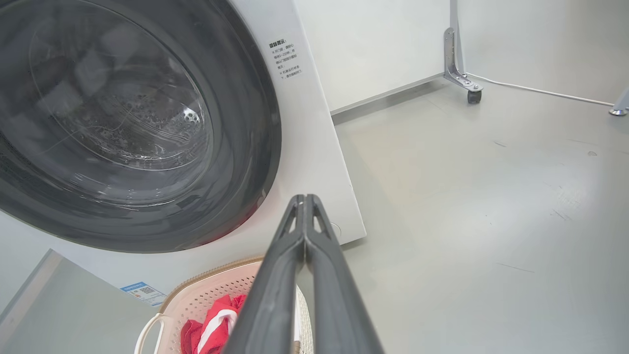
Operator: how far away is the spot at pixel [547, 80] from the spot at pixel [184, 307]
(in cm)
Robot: 138.1 cm
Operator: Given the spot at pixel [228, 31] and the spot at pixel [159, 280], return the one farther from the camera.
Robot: the spot at pixel [159, 280]
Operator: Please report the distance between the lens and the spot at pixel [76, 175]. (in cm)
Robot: 39.8 cm
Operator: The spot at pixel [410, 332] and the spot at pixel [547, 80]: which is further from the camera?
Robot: the spot at pixel [547, 80]
